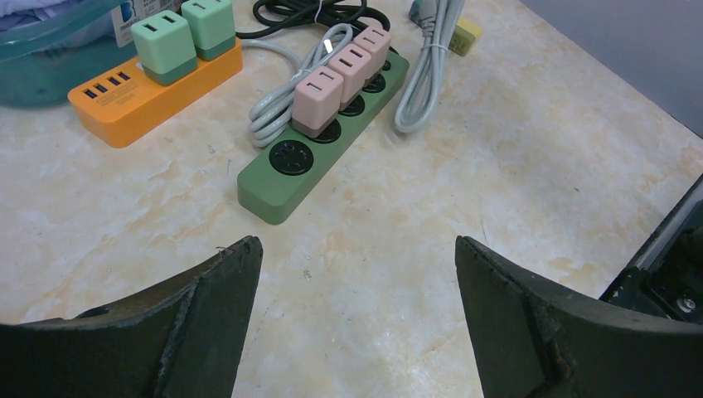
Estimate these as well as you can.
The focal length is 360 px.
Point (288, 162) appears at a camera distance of 29.4 cm.
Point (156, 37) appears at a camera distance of 27.4 cm.
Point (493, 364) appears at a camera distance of 10.7 cm.
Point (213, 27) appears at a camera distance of 31.7 cm.
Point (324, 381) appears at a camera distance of 24.3 cm.
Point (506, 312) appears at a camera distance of 9.8 cm.
